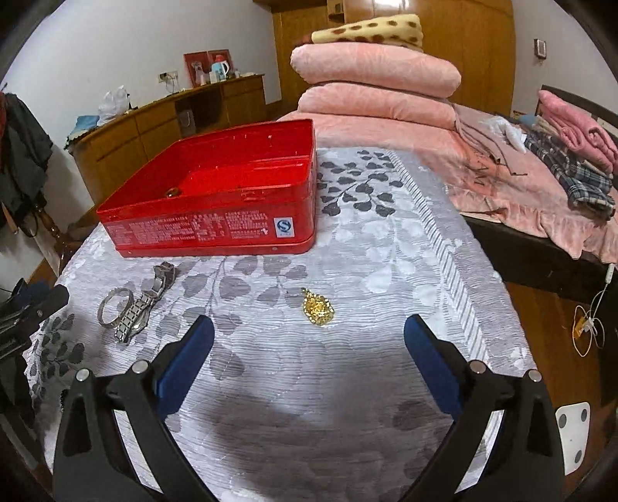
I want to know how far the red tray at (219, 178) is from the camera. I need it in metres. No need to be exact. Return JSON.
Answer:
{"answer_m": 0.35}
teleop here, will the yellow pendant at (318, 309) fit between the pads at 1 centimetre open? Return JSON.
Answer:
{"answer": false}
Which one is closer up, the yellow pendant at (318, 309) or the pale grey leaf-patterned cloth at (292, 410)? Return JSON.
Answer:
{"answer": "pale grey leaf-patterned cloth"}
